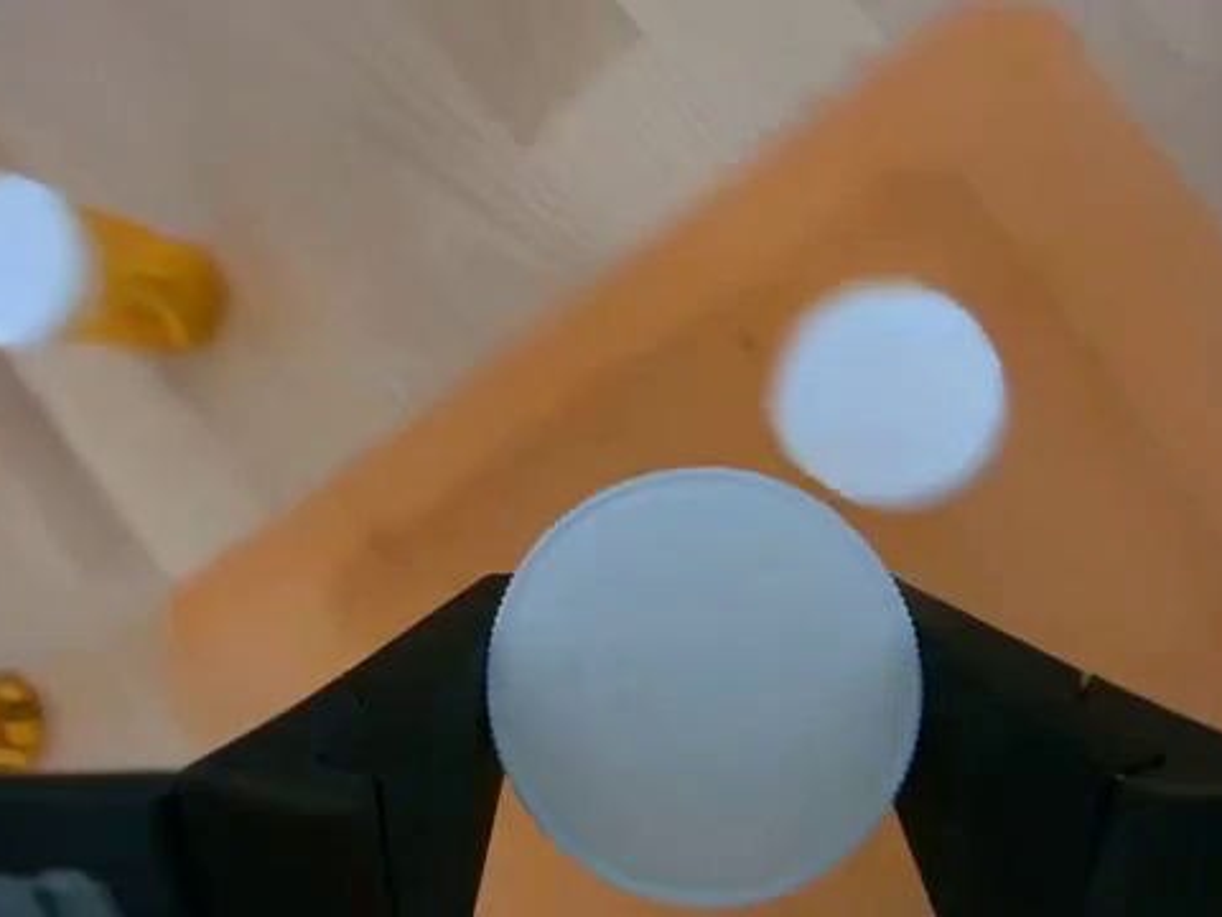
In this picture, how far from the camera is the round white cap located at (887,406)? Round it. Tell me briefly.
16 cm or so.
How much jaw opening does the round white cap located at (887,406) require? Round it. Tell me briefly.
It measures about 5 cm.
